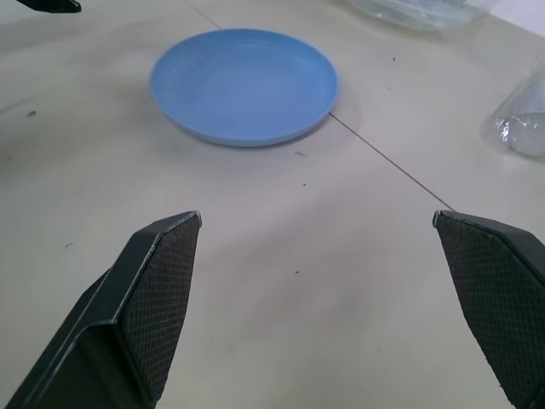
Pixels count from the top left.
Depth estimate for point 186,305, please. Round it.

I'd estimate 3 inches.

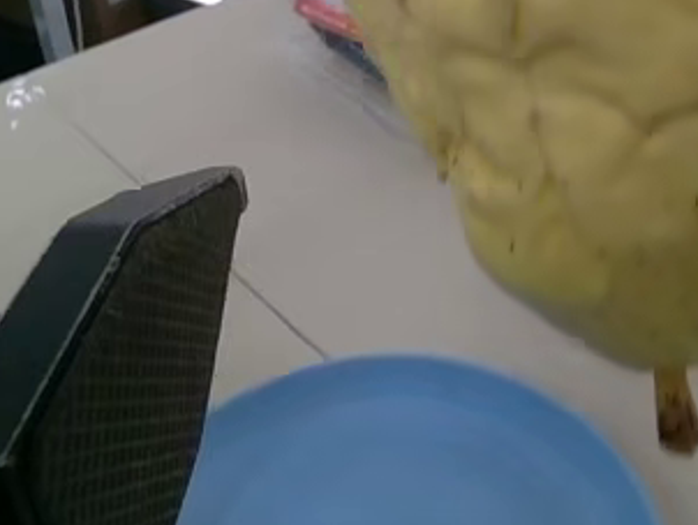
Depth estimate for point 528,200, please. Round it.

I'd estimate 3 inches.

